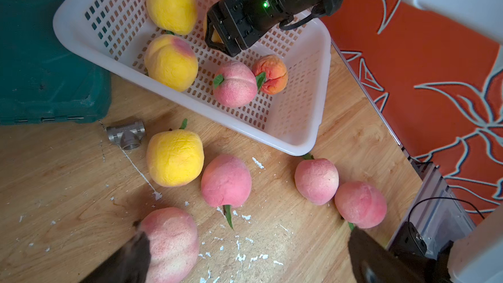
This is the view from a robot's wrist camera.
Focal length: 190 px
hand lateral shift for the green case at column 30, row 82: left 0.255m
hand lateral shift for the small metal fitting: left 0.171m
the green case vertical misalignment, end effector frame: up 0.034m
